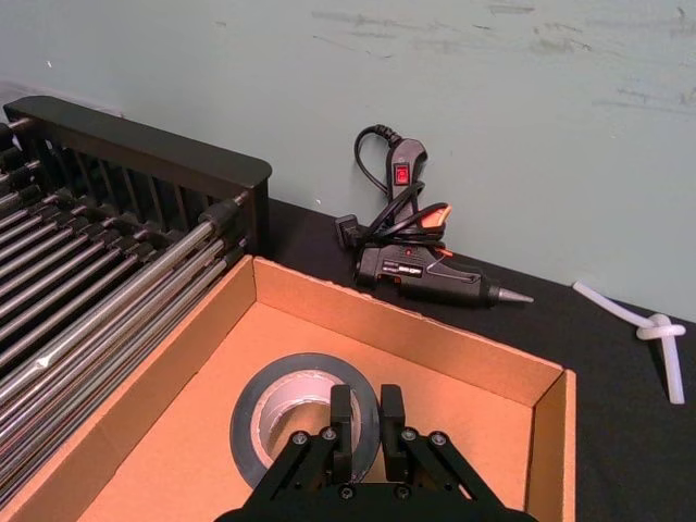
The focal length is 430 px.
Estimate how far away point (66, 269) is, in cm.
29.0
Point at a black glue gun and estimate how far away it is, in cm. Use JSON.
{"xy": [419, 277], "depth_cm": 29.8}
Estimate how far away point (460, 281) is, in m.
0.29
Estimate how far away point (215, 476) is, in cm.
20.7
